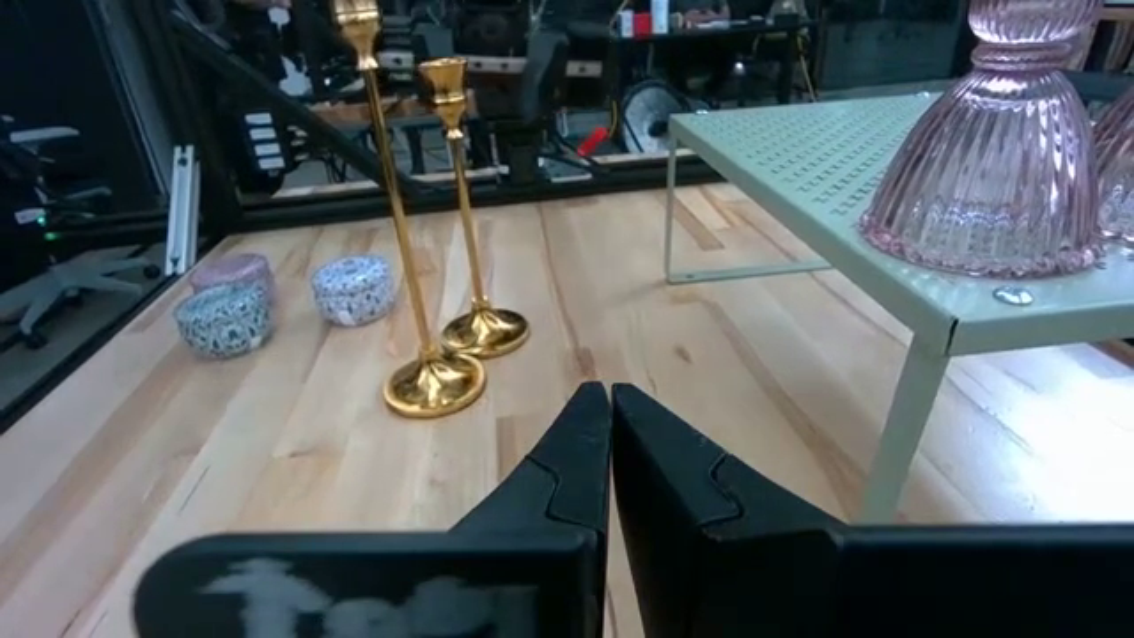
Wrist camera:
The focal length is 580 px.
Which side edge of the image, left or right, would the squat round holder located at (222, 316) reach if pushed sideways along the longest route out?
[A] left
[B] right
B

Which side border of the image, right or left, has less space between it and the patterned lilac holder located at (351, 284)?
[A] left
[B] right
A

